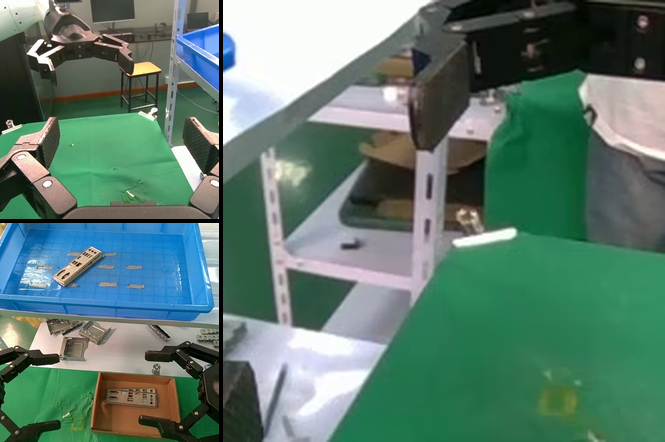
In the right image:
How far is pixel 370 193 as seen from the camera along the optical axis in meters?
2.117

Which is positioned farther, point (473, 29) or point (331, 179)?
point (331, 179)

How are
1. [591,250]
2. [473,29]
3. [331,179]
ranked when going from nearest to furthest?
[473,29], [591,250], [331,179]

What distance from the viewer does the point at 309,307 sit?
7.246ft

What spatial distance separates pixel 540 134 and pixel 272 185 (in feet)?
2.155

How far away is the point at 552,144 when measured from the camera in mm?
1458

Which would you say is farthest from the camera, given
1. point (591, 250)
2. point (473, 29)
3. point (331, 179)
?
point (331, 179)

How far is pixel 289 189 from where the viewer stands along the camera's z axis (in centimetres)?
266.3

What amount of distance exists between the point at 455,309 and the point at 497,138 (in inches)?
26.33

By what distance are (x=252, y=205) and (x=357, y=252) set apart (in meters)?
0.841

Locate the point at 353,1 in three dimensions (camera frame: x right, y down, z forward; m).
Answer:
(-0.073, -0.178, 0.753)

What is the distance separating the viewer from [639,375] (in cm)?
77.1

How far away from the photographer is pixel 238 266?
234.0cm

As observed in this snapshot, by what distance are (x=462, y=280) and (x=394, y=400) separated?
0.206 meters

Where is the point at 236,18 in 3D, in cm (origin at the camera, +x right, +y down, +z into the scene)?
(-15.4, -14.8, 68.5)

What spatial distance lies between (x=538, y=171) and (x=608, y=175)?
20.0cm

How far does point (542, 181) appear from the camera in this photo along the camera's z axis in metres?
1.477

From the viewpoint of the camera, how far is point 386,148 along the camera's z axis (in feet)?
7.515

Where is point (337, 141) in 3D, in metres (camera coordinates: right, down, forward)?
(-0.346, -0.256, 2.971)

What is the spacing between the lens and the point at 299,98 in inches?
21.92

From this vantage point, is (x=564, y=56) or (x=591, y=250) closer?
(x=564, y=56)

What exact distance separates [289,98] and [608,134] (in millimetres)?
768
